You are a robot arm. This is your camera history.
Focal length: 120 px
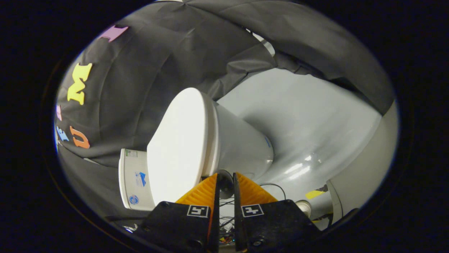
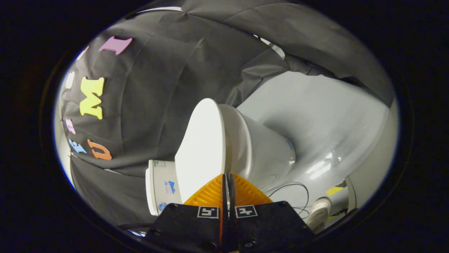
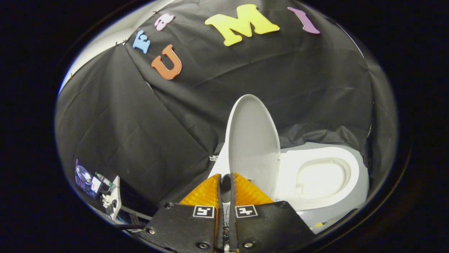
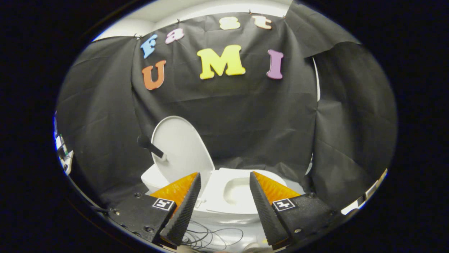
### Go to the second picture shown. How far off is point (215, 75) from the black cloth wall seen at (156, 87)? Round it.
I'd say 49 centimeters.

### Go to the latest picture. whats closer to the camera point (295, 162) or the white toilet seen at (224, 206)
It looks like the white toilet seen at (224, 206) is nearer.

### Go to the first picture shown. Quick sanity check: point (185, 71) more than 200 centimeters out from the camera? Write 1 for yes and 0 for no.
0

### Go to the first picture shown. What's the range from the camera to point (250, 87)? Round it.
Point (250, 87) sits about 79 centimeters away.

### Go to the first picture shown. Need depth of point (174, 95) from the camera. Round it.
Estimated at 90 centimeters.

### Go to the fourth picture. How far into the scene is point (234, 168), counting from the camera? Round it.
Roughly 130 centimeters.

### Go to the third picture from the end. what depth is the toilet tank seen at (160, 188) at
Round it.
I'd say 41 centimeters.

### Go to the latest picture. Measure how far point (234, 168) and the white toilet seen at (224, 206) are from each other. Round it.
Somewhere around 94 centimeters.

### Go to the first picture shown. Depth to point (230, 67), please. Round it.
Maybe 80 centimeters.

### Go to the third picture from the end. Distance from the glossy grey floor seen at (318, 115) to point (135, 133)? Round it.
Approximately 139 centimeters.

